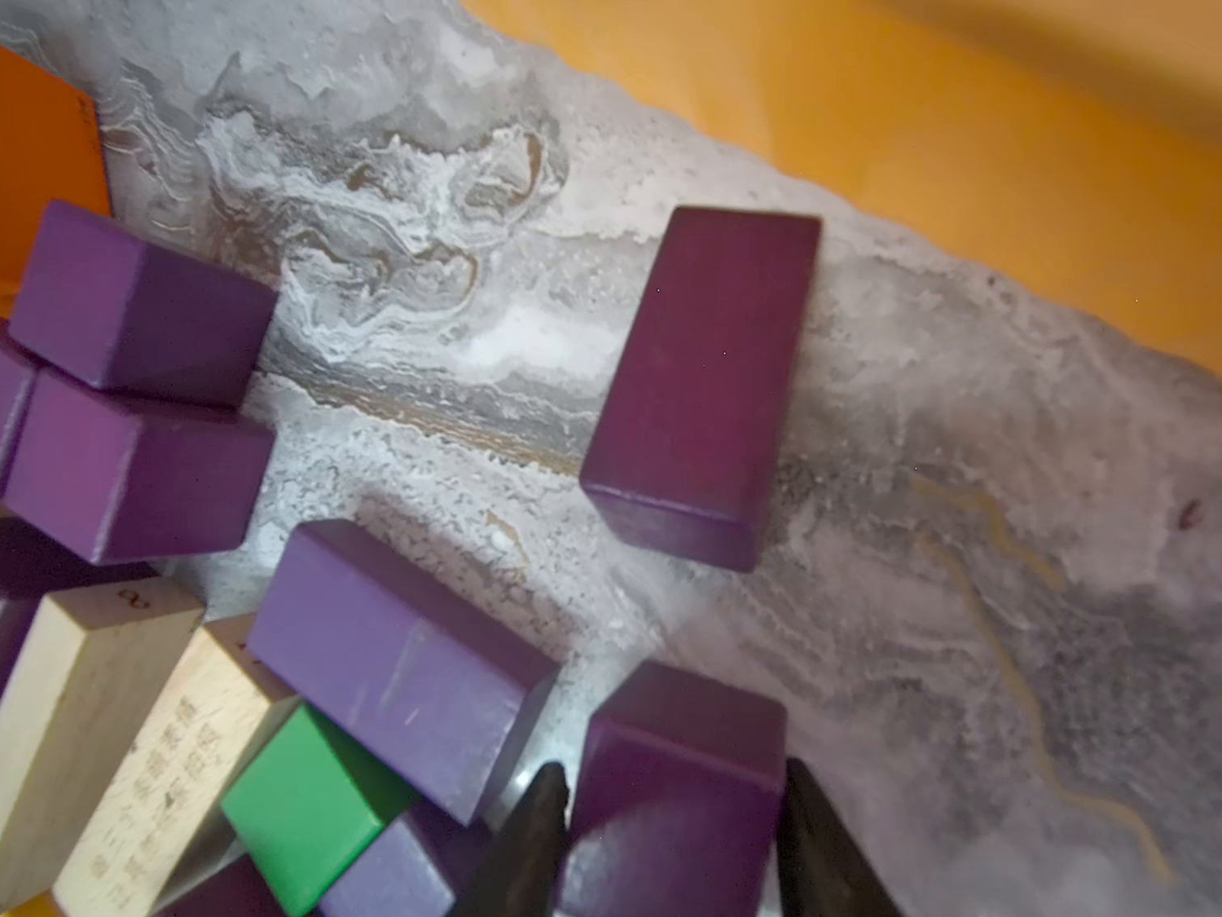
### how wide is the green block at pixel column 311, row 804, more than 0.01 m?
yes

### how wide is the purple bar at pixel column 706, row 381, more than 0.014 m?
yes

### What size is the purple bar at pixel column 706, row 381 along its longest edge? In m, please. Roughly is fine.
Maybe 0.06 m.

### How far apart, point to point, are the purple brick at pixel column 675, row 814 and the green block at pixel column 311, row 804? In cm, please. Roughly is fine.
It's about 8 cm.

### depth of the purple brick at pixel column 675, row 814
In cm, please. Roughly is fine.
That's 8 cm.

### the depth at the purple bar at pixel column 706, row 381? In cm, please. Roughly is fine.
It's about 9 cm away.

